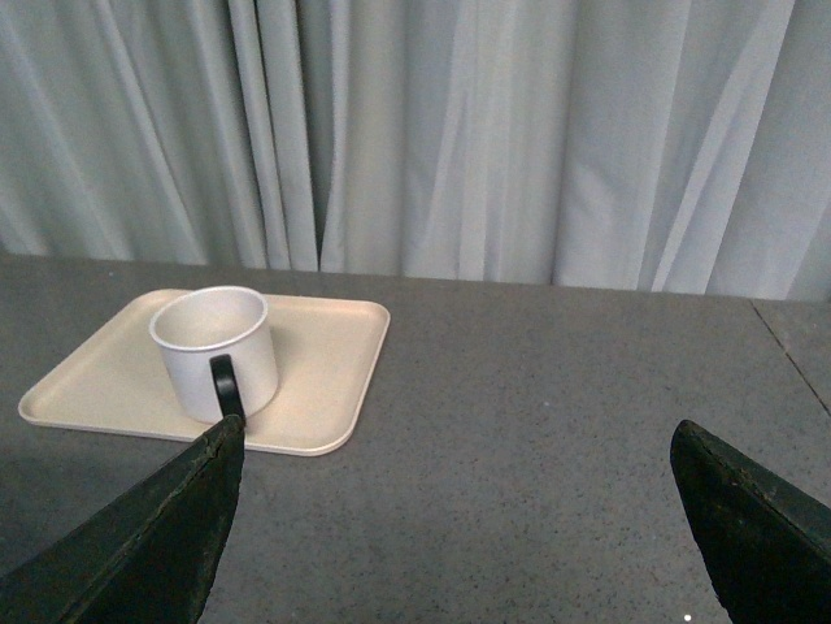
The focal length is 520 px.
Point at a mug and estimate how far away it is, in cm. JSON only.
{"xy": [217, 324], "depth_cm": 47.2}
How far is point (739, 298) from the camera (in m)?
0.618
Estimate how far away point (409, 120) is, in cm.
55.7
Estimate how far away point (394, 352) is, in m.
0.531
